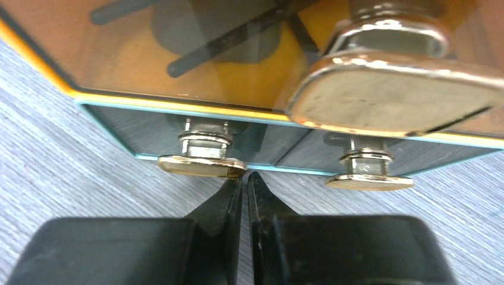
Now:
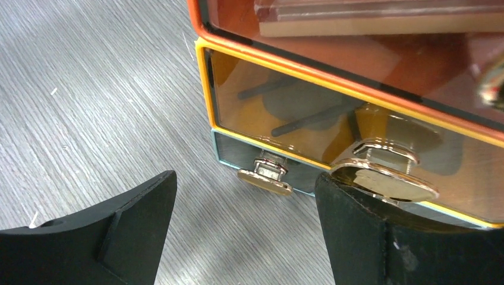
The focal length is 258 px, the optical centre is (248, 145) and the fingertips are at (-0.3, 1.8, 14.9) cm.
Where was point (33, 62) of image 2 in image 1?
out of view
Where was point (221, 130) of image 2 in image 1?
[94, 99]
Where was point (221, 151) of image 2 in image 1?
[129, 139]
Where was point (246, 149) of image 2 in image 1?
[160, 123]
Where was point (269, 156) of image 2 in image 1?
[200, 127]
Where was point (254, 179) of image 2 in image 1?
[187, 165]
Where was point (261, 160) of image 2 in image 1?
[188, 136]
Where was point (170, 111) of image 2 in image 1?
[48, 105]
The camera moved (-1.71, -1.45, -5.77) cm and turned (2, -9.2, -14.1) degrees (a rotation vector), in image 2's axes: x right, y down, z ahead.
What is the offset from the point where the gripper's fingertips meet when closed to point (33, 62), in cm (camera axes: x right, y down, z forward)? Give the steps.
Match in image 1: out of view, so can't triangulate
Depth ≈ 23.9 cm
Right of the camera ≈ -20.2 cm
Down from the camera ≈ -7.9 cm
Offset = (right, down, depth) - fingertips = (-20.2, -7.9, 23.9) - (-0.3, 1.8, 14.9) = (-19.9, -9.7, 9.0) cm
Between the fingers? no
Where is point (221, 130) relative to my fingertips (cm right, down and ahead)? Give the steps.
Match in image 1: (94, 99)
Lens distortion: small
With the camera's turn undone = (94, 99) rotated by (-2, 9.2, 14.1) degrees = (159, 83)
Parallax in x = 159 - 221 = -62 px
Pixels from centre = 159 - 248 = -89 px
Depth = (focal length · move right - pixels from centre · move ahead) / parallax = (258 · (-1.71) - (-89) · (-5.77)) / (-62) = (-441.18 - 513.53) / (-62) = -954.71 / (-62) = 15.4 cm
Right of the camera = (x - centre x) · depth / focal length = (221 - 248) · 15.4 / 258 = -1.6 cm
Down from the camera = (y - centre y) · depth / focal length = (130 - 145) · 15.4 / 258 = -0.9 cm
Offset = (right, down, depth) - fingertips = (-1.6, -0.9, 15.4) - (-0.3, 1.8, 14.9) = (-1.3, -2.7, 0.5) cm
Between the fingers? no
